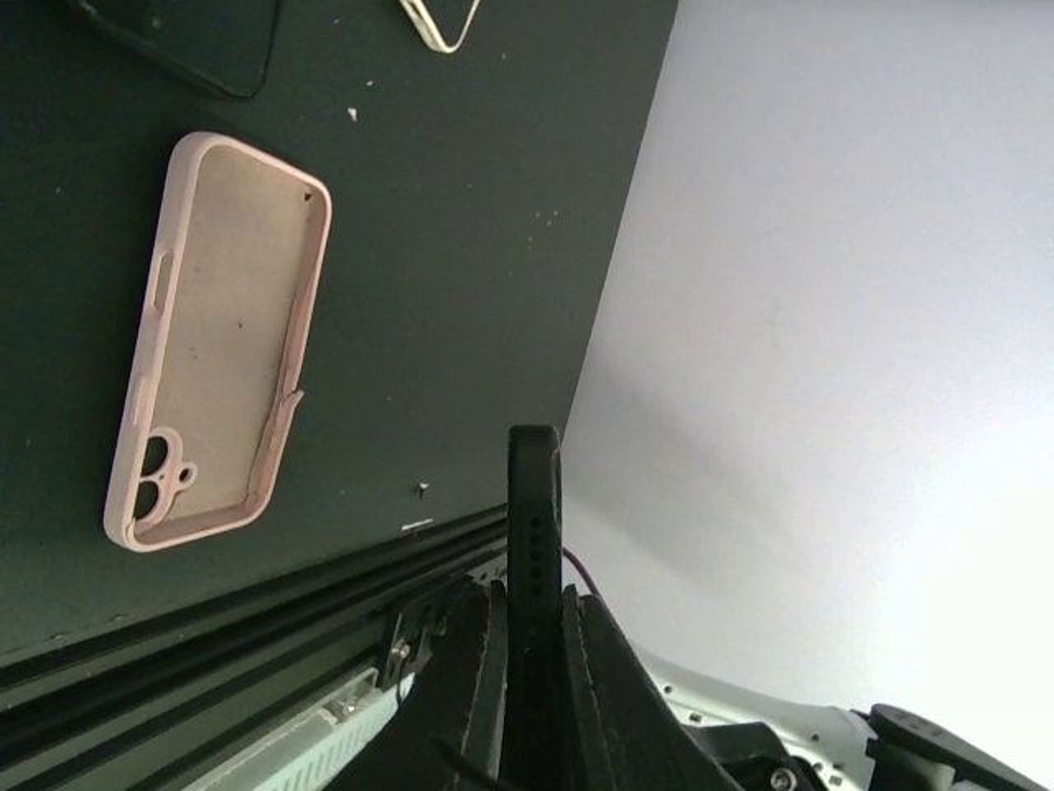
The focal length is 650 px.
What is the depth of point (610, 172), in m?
0.658
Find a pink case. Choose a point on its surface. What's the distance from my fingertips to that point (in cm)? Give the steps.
Where the fingertips would meet: pixel (532, 624), depth ≈ 9.6 cm
Pink case: pixel (242, 226), depth ≈ 24.5 cm
Forward = object depth - fingertip depth = 24.5 - 9.6 = 14.9 cm
Right of the fingertips ≈ -11.0 cm
Down from the fingertips ≈ -10.0 cm
Total distance = √(forward² + right² + down²) = √(14.9² + (-11.0)² + (-10.0)²) = 21.0 cm
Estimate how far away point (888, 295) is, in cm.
72.4
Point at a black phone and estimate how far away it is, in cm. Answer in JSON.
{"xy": [214, 42], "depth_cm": 20.5}
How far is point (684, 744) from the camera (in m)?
0.054
